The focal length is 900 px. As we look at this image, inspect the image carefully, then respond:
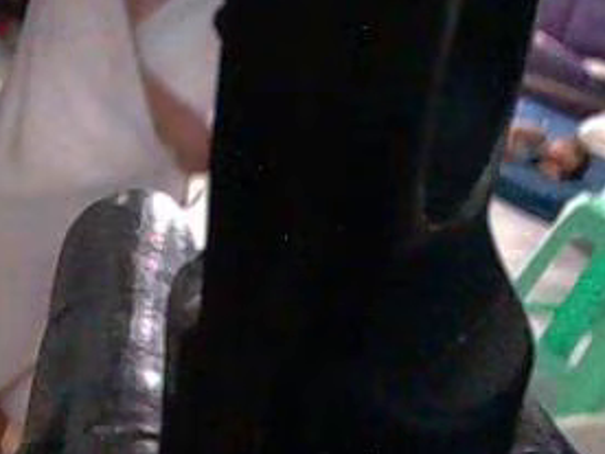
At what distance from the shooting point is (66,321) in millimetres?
78

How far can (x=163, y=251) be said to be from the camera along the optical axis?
8.5cm

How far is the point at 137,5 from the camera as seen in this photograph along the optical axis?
2.668 feet

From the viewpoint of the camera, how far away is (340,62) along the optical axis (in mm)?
63

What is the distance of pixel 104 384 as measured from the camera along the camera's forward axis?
0.216 ft

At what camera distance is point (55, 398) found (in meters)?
0.067

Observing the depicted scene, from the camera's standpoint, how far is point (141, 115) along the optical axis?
81.5cm

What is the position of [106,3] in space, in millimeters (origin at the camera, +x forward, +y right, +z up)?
(791, -173, 196)

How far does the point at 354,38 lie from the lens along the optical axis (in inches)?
2.46

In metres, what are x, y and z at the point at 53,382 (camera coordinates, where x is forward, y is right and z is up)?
(0.069, -0.020, -0.012)

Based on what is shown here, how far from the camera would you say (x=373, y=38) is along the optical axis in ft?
0.205

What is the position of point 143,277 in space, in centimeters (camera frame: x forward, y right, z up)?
(8.0, -1.4, -0.5)

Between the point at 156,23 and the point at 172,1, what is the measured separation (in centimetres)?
2.5
